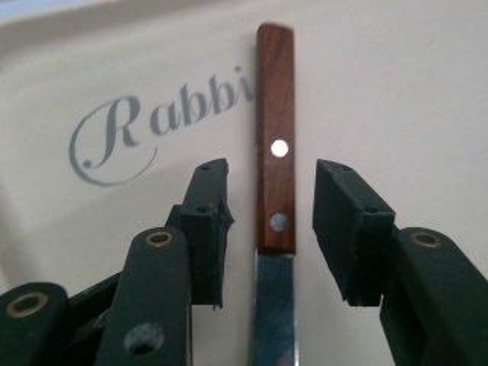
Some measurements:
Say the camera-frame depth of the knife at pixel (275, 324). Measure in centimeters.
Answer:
Roughly 10.3 cm.
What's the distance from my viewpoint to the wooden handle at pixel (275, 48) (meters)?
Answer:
Approximately 0.131 m.
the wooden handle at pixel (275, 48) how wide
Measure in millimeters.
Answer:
The wooden handle at pixel (275, 48): about 13 mm.
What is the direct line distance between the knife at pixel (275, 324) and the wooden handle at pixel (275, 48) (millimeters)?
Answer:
The distance is about 102 mm.
